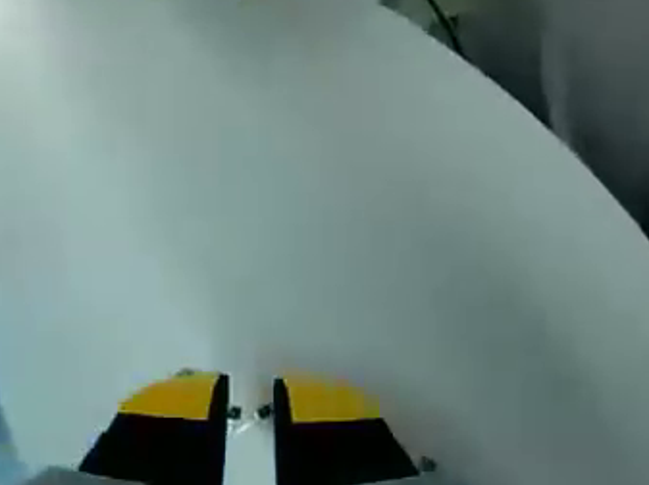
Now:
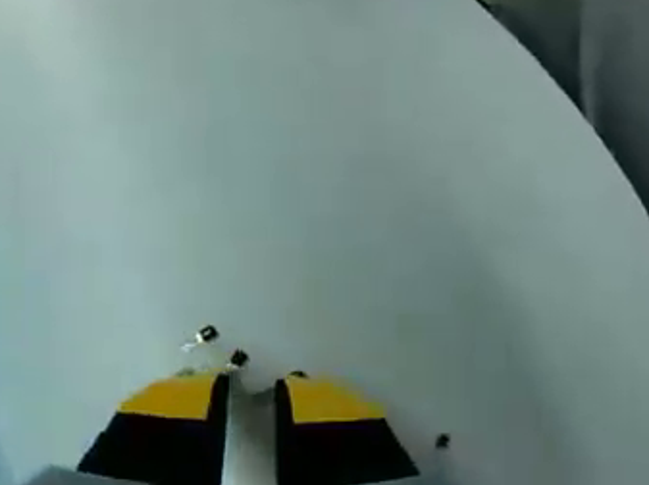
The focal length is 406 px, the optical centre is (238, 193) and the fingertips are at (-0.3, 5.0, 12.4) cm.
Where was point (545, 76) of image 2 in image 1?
[519, 106]
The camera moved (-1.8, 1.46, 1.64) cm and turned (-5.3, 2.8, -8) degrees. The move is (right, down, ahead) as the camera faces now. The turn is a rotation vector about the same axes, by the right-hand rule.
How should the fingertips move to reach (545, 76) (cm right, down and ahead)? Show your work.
Same point in image 1: (519, 106)
Lens distortion: too large to triangulate
Depth ≈ 16.1 cm
Right of the camera ≈ 16.1 cm
Down from the camera ≈ -6.2 cm
Offset = (right, down, depth) − fingertips = (16.1, -6.2, 16.1) − (-0.3, 5.0, 12.4) = (16.4, -11.2, 3.7) cm
Is that point where the fingertips would close? no
